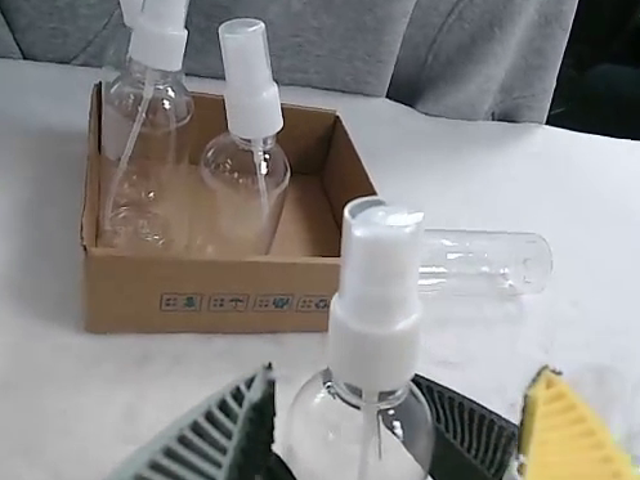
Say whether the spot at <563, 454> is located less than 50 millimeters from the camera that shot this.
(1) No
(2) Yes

1

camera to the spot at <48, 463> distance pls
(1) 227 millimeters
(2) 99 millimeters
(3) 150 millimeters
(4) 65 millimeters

1

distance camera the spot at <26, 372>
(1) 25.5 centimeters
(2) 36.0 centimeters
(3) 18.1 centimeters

1

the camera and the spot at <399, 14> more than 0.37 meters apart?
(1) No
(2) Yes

2

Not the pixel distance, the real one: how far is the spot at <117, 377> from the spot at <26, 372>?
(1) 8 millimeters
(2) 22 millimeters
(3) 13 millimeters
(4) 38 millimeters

4

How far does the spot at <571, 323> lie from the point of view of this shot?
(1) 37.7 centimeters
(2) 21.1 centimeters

1

